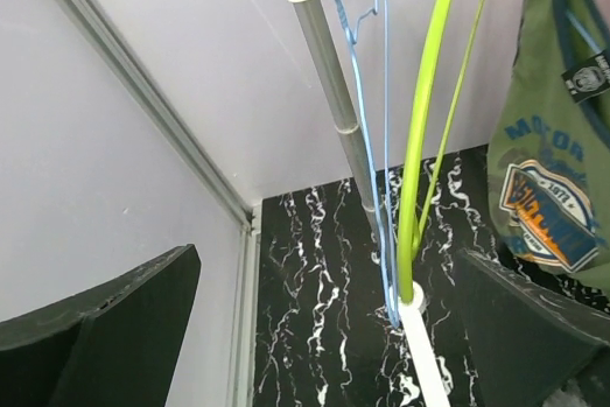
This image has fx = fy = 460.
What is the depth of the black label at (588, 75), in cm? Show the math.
Real size ≈ 3.5 cm
Endpoints: (581, 62), (598, 94)
Size in pixels = √((598 - 581)² + (94 - 62)²) = 36 px
Depth = focal length × real size / size in pixels = 460 × 3.5 / 36 = 44.7 cm
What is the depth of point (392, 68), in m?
0.706
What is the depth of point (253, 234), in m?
0.896
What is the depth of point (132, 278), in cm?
10.9
